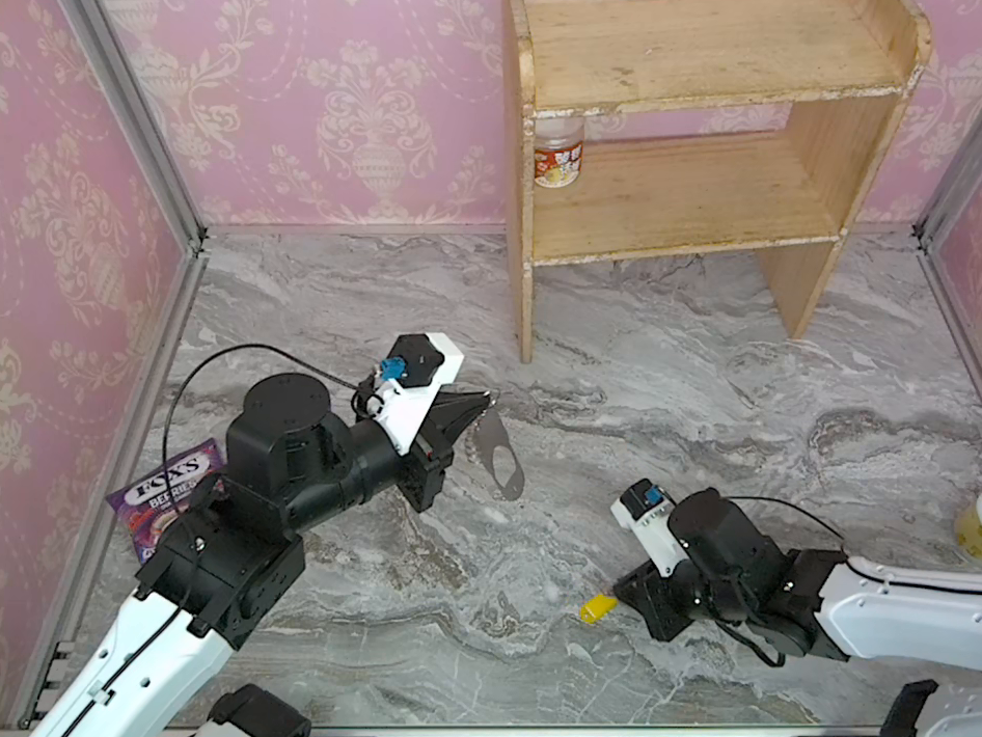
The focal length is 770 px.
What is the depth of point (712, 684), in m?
0.803
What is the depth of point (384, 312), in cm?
113.2
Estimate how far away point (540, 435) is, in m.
0.999
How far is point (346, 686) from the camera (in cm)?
80.5
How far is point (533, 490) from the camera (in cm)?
94.9
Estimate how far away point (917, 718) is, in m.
0.649
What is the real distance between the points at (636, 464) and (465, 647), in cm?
30.0
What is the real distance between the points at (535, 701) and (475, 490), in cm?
24.7
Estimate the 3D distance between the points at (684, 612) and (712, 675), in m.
0.111
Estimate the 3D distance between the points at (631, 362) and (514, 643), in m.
0.405
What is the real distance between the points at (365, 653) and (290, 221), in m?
0.710
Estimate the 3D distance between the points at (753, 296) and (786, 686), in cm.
54.6
